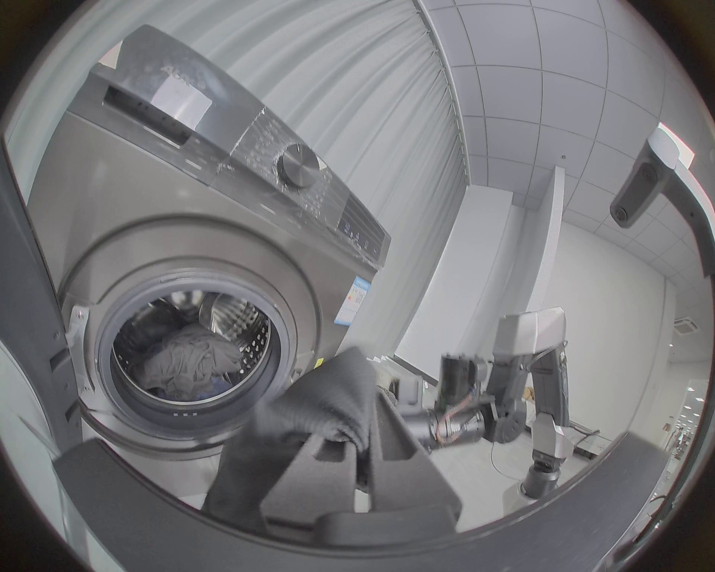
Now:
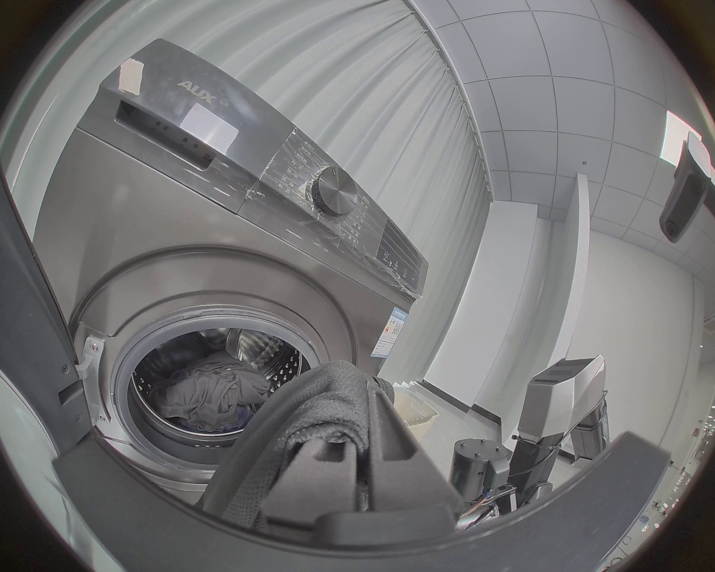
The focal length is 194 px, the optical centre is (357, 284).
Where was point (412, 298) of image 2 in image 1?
[374, 269]
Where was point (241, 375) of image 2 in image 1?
[214, 345]
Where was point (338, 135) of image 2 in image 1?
[313, 111]
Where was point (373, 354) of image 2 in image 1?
[336, 321]
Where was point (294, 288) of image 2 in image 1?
[260, 255]
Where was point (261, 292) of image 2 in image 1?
[231, 257]
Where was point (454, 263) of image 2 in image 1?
[426, 243]
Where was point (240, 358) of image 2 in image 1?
[214, 330]
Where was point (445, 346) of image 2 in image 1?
[415, 323]
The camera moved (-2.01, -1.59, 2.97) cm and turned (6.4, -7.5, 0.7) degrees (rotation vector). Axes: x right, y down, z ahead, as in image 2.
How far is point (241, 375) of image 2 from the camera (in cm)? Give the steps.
Match in image 1: (214, 345)
Lens distortion: too large to triangulate
Depth ≈ 37.5 cm
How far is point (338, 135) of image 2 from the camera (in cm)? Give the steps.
Match in image 1: (313, 111)
Lens distortion: too large to triangulate
Depth ≈ 76.6 cm
